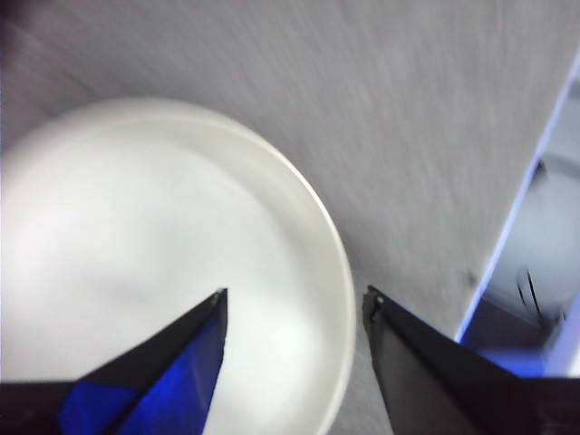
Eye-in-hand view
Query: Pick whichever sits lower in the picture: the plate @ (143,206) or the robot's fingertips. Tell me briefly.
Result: In the picture, the robot's fingertips appear lower than the plate @ (143,206).
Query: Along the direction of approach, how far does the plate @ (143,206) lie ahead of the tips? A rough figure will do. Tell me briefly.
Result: Something like 10 centimeters.
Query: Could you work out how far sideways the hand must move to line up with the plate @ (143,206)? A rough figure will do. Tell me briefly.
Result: 9 centimeters to the left, more or less.
